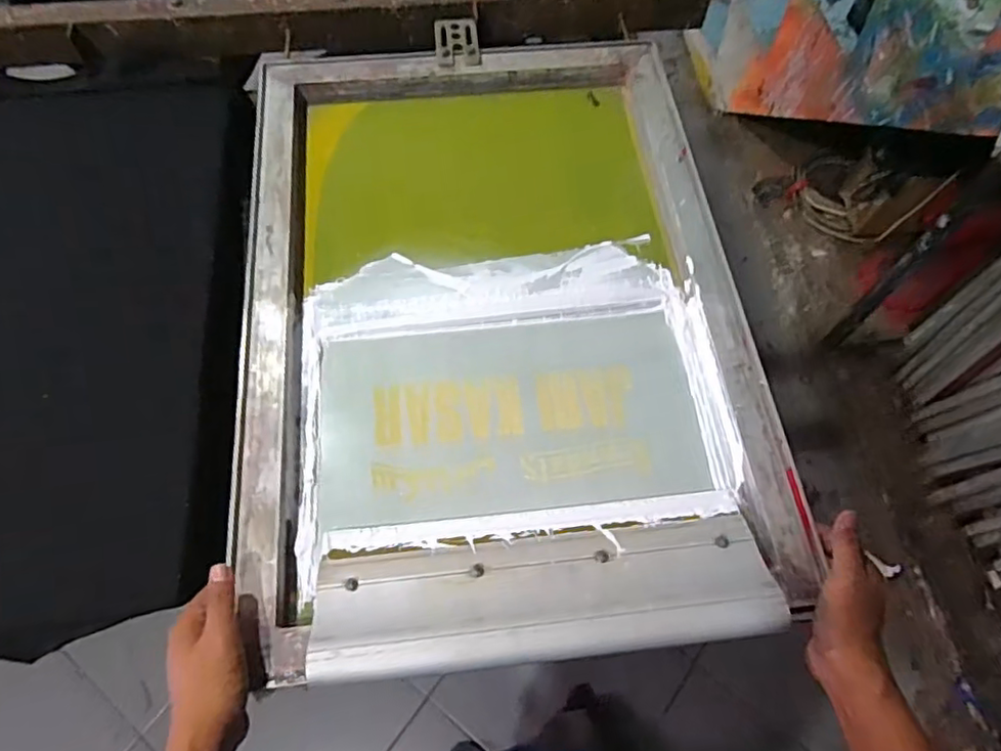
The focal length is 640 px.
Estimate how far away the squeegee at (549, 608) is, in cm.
50.0
